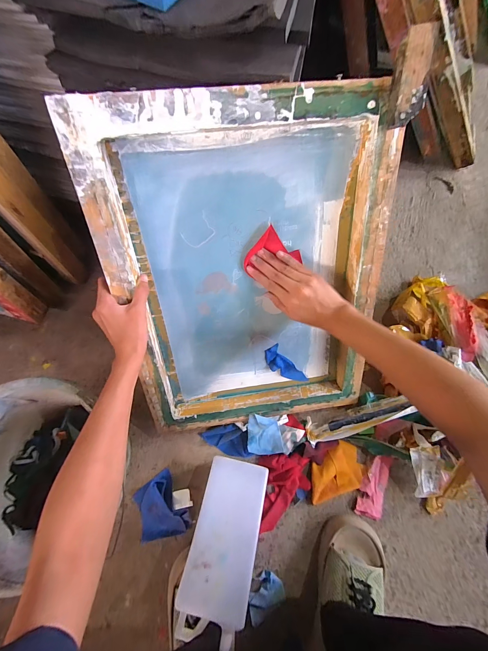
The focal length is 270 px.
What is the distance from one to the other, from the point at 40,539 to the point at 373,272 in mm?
483

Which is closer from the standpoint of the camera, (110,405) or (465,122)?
(110,405)

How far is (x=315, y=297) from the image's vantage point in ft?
1.28

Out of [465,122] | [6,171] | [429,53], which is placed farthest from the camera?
[465,122]

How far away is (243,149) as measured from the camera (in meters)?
0.33

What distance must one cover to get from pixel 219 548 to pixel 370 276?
0.45 meters

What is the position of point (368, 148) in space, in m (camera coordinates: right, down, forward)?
(0.151, -0.215, 0.335)

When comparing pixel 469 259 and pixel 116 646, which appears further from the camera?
pixel 469 259

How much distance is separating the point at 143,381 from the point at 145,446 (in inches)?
6.45

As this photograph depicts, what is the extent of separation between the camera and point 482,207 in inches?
26.87

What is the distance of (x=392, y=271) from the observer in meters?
0.64

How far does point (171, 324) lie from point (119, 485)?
0.22 meters

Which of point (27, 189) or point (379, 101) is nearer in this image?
point (379, 101)

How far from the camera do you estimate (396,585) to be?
467mm

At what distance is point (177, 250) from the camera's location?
37.9 cm

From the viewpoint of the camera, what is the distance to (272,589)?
0.46 m

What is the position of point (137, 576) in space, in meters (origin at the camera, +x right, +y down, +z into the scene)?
(-0.179, 0.421, 0.462)

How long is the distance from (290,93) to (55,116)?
0.24 meters

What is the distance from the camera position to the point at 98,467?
0.29 meters

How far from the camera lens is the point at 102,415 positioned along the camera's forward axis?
31.5 centimetres

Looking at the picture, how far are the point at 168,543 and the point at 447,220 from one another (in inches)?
36.13

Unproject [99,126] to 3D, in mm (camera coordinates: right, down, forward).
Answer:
(-145, -200, 277)

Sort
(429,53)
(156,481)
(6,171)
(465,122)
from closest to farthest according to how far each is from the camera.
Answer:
(429,53) < (6,171) < (156,481) < (465,122)
